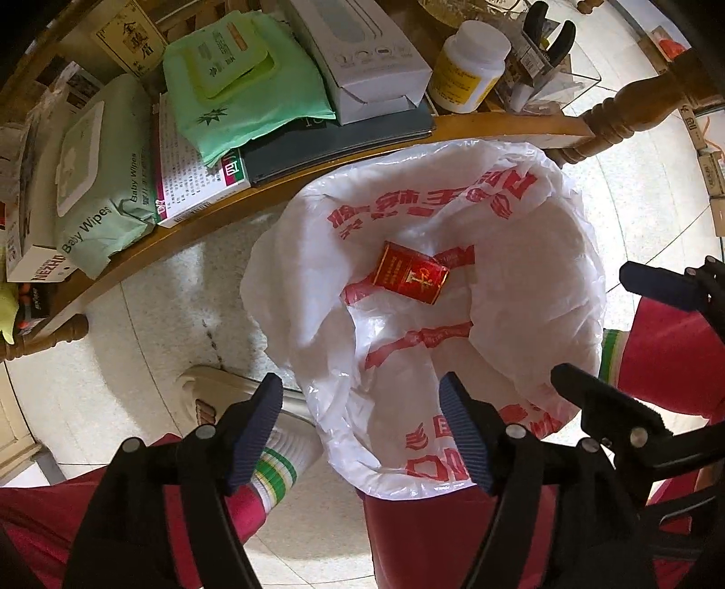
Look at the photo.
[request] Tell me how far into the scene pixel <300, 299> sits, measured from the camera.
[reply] About 16.0 centimetres.
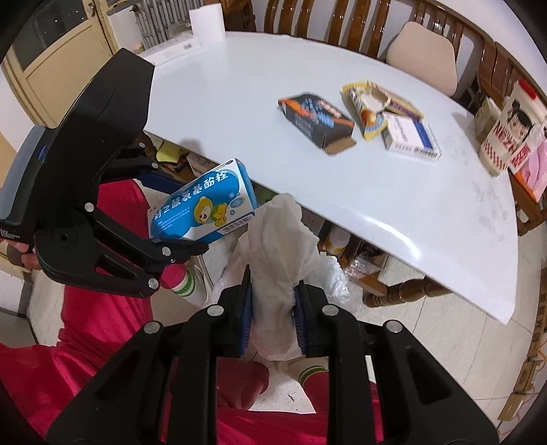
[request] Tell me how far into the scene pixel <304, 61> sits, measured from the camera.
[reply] About 34.5 centimetres.
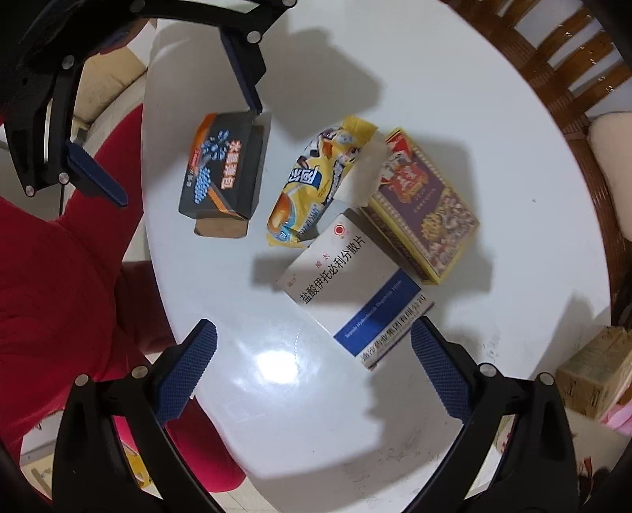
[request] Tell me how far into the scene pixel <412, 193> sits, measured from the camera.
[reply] About 13.1 centimetres.
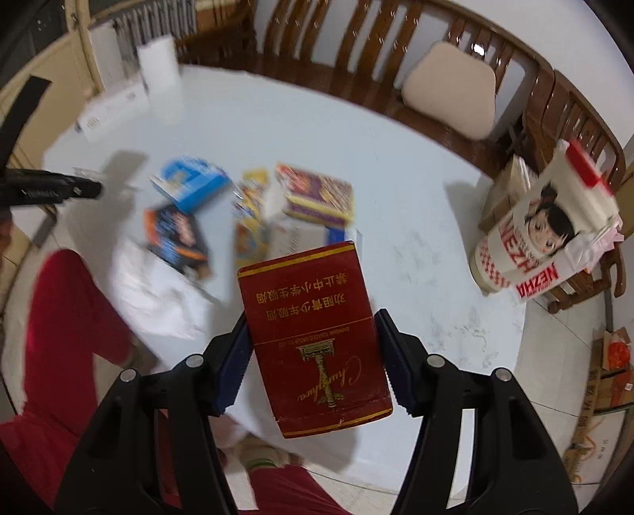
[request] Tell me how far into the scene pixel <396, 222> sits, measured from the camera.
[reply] About 27.8 centimetres.
